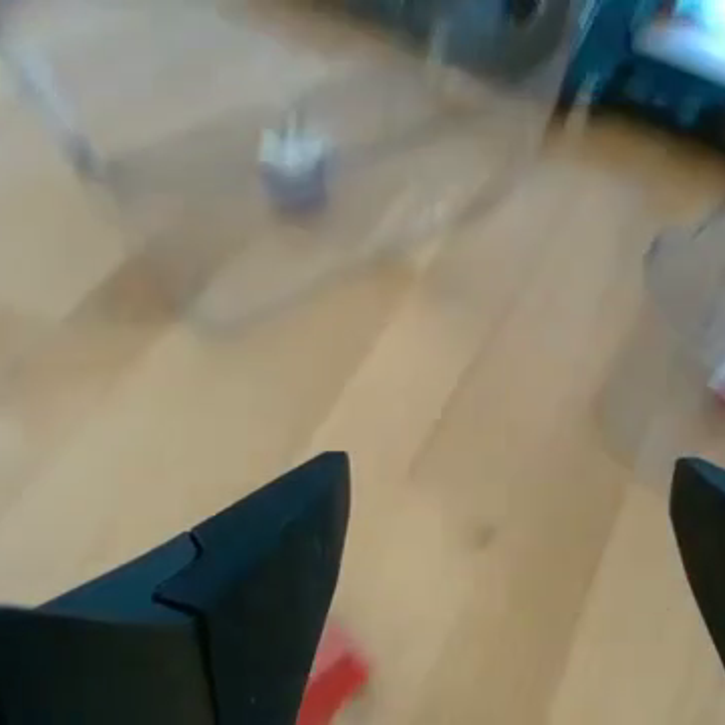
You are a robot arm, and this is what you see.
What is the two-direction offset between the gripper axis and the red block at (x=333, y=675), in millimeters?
Left 50 mm / down 121 mm

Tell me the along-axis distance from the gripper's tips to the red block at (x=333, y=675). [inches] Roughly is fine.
3 in

